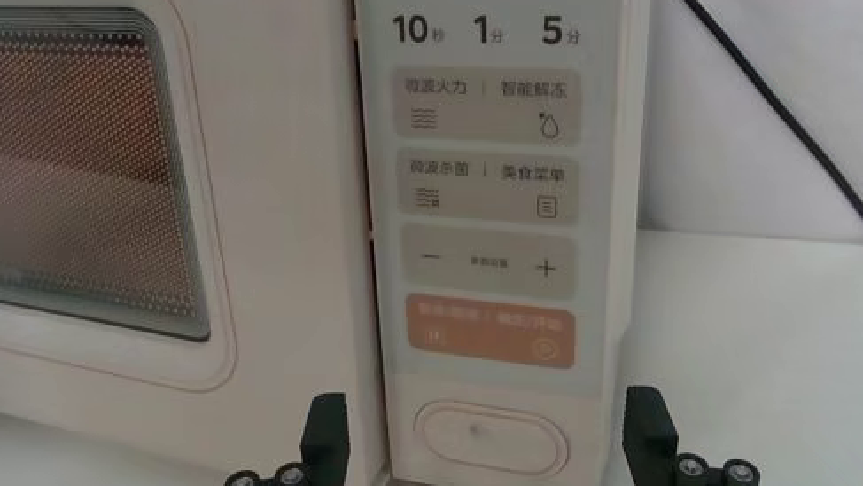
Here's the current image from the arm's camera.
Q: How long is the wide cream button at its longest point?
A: I'd guess 5.6 cm.
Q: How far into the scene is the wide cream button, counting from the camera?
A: The wide cream button sits about 25.5 cm away.
